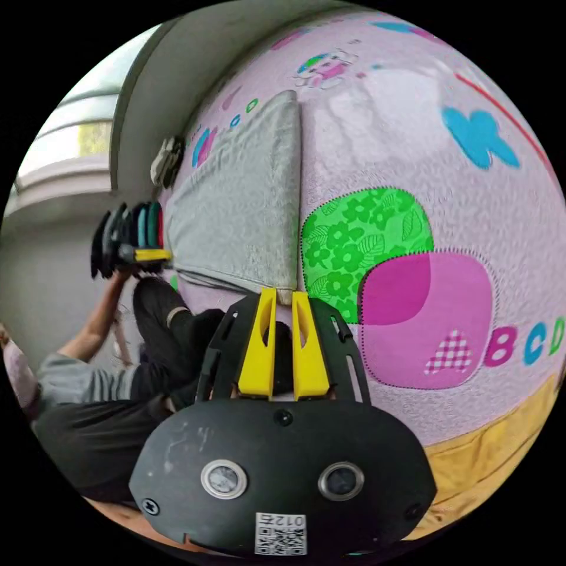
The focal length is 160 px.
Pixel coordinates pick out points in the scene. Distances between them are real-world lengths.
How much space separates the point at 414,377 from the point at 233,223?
32.4 centimetres

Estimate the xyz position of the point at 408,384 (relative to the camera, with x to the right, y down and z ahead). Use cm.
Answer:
(12.9, 10.0, 12.5)

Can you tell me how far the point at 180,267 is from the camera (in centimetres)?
43.3

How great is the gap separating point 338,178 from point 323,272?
4.16 inches

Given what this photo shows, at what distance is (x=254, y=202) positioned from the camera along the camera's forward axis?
0.715ft

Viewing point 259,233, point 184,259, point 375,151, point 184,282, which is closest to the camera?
point 375,151

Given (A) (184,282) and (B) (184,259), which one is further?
(A) (184,282)

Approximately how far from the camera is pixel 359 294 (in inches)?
6.10

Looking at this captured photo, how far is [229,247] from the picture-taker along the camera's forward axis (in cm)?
26.9

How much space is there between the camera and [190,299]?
1.610 ft

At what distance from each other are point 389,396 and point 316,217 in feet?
0.720

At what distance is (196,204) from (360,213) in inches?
15.34

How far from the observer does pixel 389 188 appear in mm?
119

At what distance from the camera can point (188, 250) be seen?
1.289 ft

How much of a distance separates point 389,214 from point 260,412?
6.69 inches

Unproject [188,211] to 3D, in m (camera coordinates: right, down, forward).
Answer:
(-0.268, -0.213, 0.389)

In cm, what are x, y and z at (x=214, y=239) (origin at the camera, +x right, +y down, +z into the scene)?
(-13.9, -9.6, 30.0)

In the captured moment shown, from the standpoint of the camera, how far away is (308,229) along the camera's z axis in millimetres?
184

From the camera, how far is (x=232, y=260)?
0.872ft

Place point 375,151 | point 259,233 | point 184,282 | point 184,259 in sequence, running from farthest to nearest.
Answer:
1. point 184,282
2. point 184,259
3. point 259,233
4. point 375,151

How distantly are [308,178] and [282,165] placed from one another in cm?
3.9

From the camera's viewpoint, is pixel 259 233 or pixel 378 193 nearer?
pixel 378 193

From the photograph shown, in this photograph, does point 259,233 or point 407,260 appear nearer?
point 407,260
